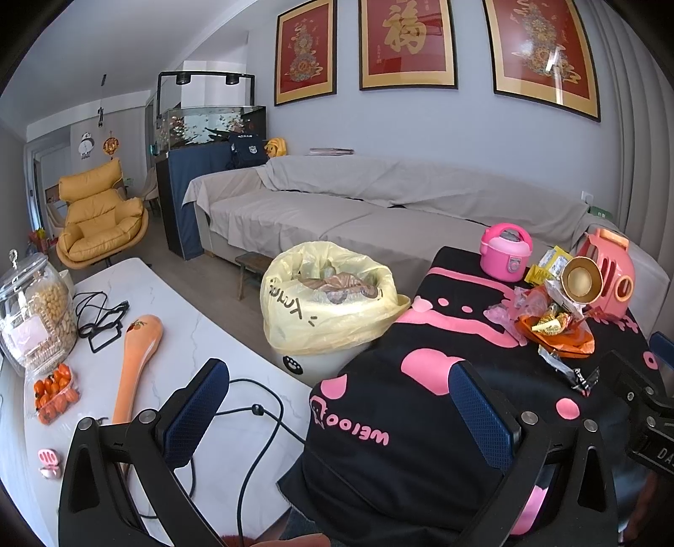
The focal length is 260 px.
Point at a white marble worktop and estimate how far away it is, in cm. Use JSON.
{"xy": [204, 333], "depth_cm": 49.6}
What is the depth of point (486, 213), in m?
1.122
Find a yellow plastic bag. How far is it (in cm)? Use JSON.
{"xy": [324, 303], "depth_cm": 38.1}
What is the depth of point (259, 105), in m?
2.011
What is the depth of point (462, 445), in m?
0.194
